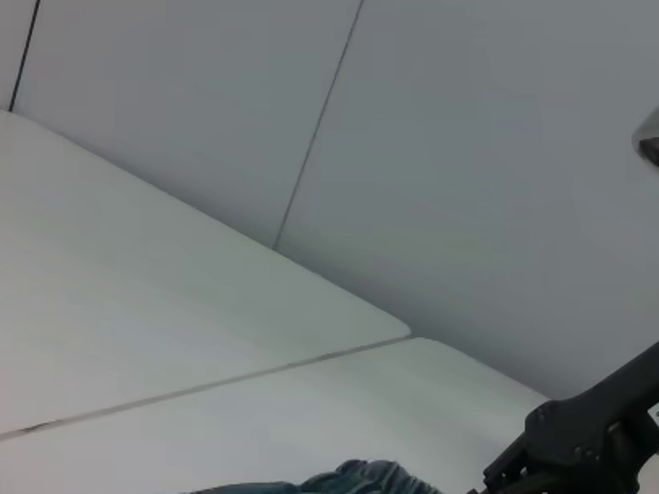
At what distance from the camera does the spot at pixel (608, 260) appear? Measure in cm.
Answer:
84.7 cm
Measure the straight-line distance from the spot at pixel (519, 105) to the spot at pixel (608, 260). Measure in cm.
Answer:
15.1 cm
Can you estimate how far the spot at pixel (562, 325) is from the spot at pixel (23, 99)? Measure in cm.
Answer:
66.2 cm
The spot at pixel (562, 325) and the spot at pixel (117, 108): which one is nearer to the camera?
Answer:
The spot at pixel (562, 325)
